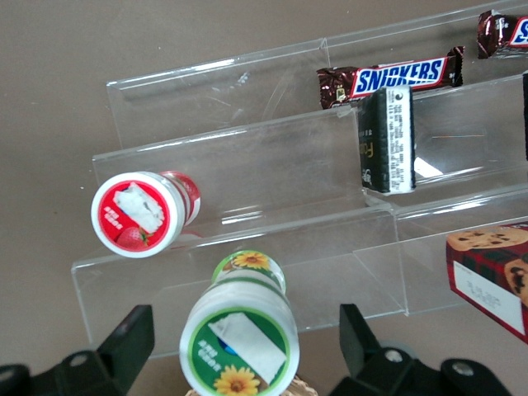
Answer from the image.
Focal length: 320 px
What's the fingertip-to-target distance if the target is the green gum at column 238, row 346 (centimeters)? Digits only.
2.0
